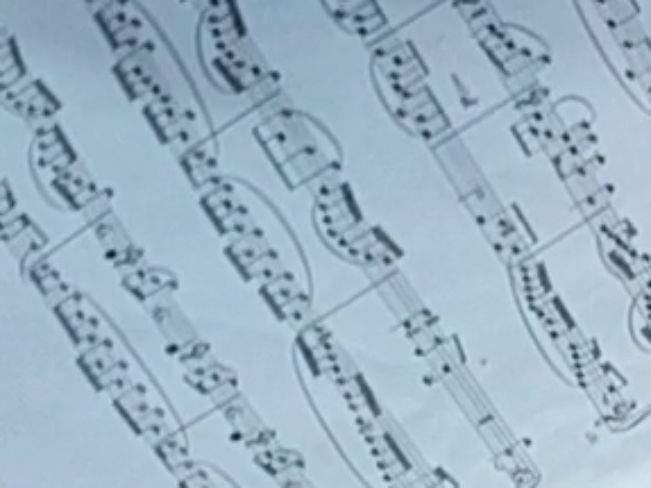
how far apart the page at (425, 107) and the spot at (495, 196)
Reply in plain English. The actual distance between the page at (425, 107) and the spot at (495, 196) is close to 0.9 in.
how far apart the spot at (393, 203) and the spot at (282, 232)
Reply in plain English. The actual distance between the spot at (393, 203) and the spot at (282, 232) is close to 0.9 in.
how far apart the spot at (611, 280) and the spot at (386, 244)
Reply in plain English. The actual distance between the spot at (611, 280) and the spot at (386, 244) is close to 2.0 in.
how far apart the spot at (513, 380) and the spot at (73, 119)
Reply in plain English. The actual distance between the spot at (513, 380) and the spot at (73, 119) is close to 4.4 in.
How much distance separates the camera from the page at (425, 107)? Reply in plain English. The z-distance from the camera to the page at (425, 107) is 6.0 in.
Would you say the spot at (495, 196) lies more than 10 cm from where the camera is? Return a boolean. True
